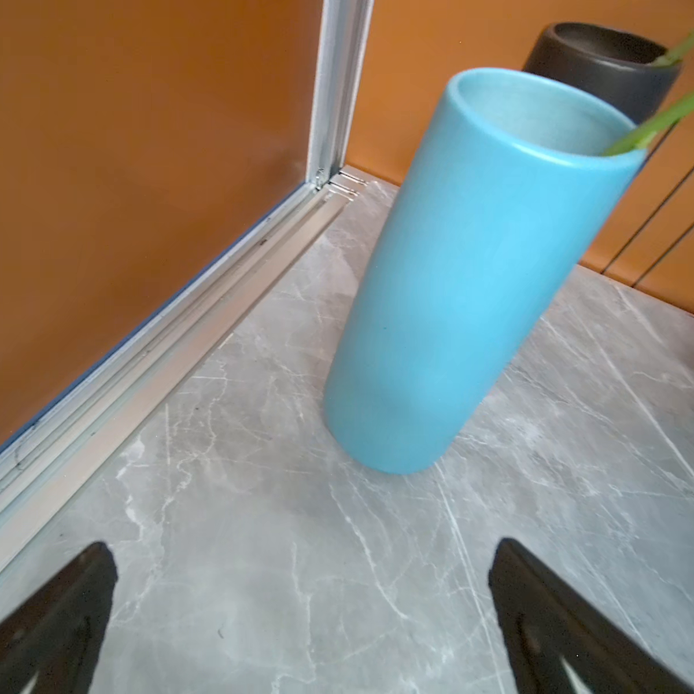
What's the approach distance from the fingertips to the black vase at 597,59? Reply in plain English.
The gripper's remaining advance to be level with the black vase at 597,59 is 16.9 cm.
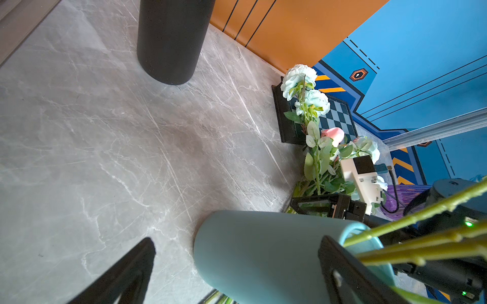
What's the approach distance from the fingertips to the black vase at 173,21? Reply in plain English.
The gripper's remaining advance to be level with the black vase at 173,21 is 20.3 cm.
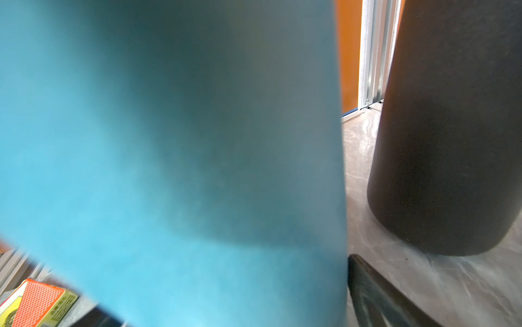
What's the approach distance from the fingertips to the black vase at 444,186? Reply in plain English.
The gripper's remaining advance to be level with the black vase at 444,186 is 4.0 cm.
